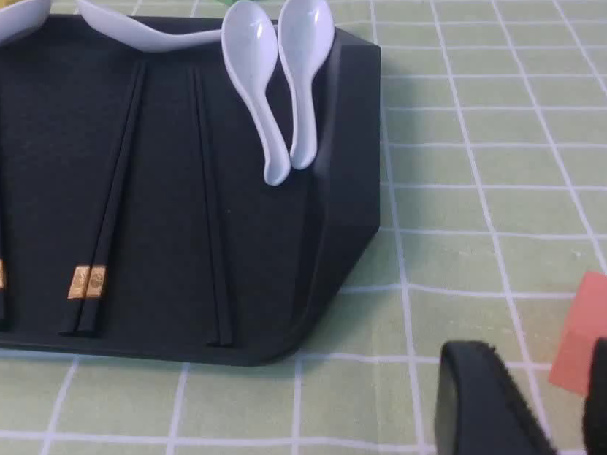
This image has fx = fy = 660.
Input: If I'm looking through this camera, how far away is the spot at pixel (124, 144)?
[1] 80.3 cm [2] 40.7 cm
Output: 2
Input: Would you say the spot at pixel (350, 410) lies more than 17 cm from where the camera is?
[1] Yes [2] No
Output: 1
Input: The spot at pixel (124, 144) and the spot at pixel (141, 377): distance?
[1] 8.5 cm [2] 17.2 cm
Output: 2
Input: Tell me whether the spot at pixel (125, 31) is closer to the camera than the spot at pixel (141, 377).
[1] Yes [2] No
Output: 2
